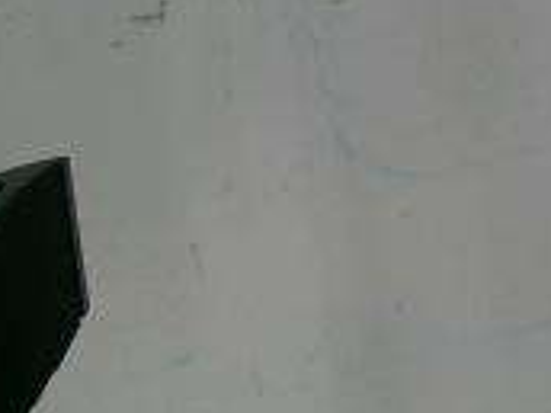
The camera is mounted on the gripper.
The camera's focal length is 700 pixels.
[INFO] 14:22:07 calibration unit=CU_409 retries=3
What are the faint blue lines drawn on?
a pale, scuffed surface
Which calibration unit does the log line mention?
CU_409
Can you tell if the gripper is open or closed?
can't tell from this view
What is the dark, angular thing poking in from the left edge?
probably part of the gripper
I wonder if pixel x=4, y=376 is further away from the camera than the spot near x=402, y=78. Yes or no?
No.
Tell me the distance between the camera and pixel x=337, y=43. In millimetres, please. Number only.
272
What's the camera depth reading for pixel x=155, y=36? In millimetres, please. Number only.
270
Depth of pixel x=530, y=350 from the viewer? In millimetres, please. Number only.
288
